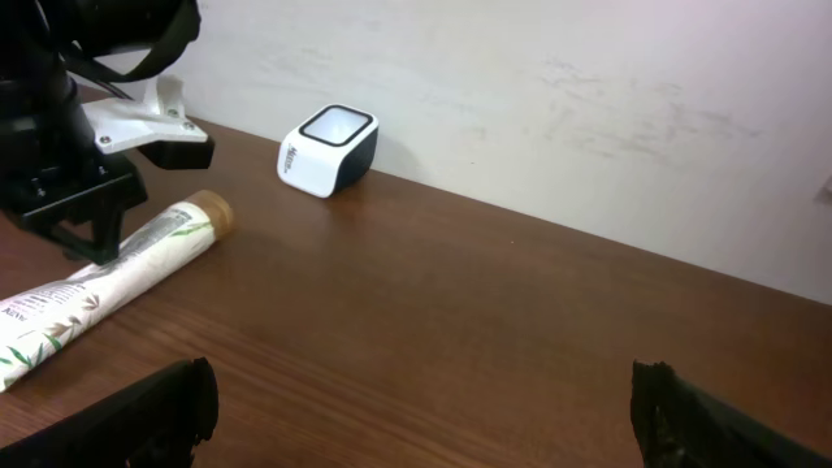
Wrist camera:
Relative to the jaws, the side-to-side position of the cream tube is 23.4 cm to the left.
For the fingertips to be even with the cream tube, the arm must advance 14.8 cm.
